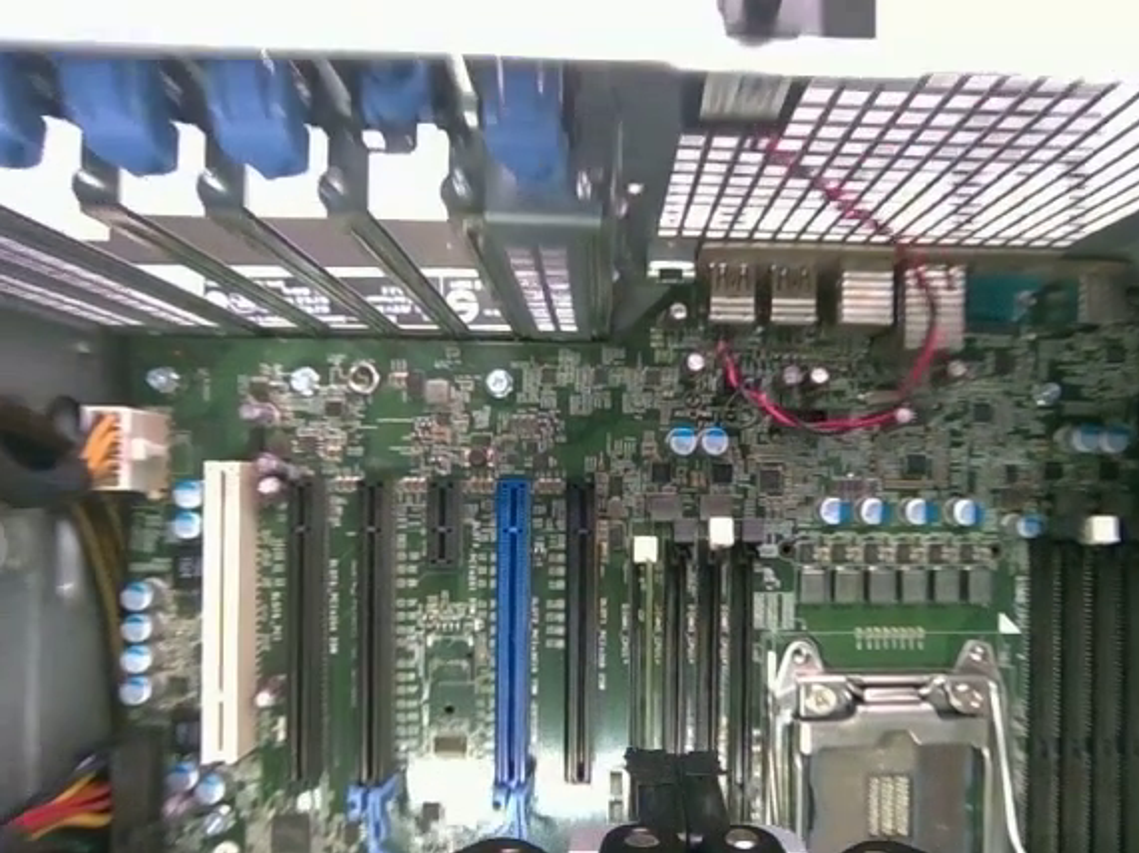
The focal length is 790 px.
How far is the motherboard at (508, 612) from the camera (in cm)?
24.1
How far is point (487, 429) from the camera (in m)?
0.24
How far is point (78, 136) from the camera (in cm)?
12.7
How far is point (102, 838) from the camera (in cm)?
21.2
